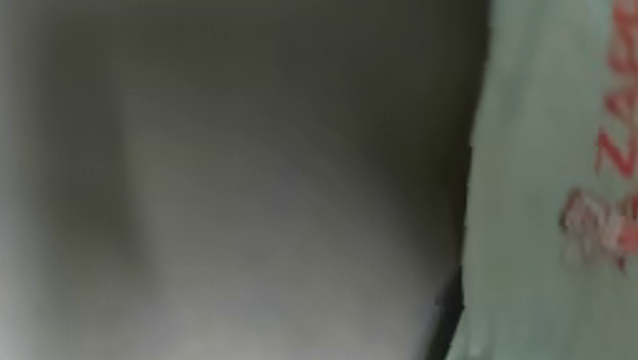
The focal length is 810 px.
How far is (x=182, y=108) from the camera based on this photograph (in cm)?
13.8

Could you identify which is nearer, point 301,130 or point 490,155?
point 490,155

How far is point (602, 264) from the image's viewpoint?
0.370ft

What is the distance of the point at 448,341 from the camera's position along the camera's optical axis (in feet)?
0.446

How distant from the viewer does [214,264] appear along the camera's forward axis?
5.44 inches

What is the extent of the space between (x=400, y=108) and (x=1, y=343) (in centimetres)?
7.7

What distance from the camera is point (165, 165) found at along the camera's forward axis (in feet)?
0.454

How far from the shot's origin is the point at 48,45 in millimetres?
139

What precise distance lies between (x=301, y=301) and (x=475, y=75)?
0.048m

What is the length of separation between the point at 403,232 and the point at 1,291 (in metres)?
0.067

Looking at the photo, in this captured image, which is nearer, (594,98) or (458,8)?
(594,98)

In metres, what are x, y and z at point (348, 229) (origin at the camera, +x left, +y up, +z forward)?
(-0.005, -0.008, 0.137)

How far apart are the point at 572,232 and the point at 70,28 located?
0.085m

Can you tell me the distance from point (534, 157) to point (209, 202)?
0.055 m

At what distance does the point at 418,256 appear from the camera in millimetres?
136

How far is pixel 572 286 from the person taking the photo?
0.114 meters

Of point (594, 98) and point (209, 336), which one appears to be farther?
point (209, 336)

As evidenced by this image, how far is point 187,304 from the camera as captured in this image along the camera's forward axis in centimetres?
13.9

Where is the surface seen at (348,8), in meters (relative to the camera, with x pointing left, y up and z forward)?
(-0.005, 0.027, 0.136)

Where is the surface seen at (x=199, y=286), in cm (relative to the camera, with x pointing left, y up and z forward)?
(1.9, -1.8, 13.9)

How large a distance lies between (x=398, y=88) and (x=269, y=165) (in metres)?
0.025
